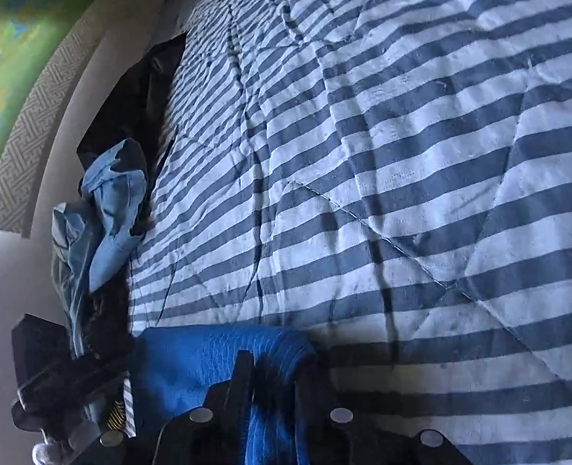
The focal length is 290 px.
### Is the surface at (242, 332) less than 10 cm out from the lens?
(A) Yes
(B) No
B

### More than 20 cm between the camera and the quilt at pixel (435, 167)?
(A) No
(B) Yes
A

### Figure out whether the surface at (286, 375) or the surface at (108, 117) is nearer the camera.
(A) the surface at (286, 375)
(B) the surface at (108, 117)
A

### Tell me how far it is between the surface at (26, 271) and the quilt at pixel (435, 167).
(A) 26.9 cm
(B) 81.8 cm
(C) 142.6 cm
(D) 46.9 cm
B

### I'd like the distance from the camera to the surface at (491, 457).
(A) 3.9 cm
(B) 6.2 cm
B

